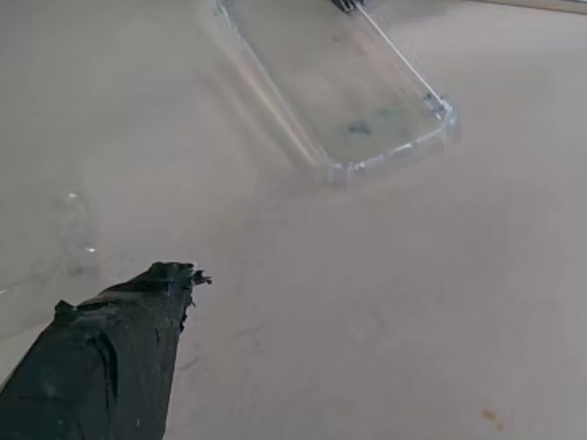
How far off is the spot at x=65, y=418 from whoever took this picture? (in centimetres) 6.2
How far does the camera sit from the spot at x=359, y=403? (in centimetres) 19.5
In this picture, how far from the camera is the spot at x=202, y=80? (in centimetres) 27.4
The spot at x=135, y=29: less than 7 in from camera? Nope.
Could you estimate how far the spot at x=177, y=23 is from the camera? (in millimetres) 292
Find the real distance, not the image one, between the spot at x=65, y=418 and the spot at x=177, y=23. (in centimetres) 25.5
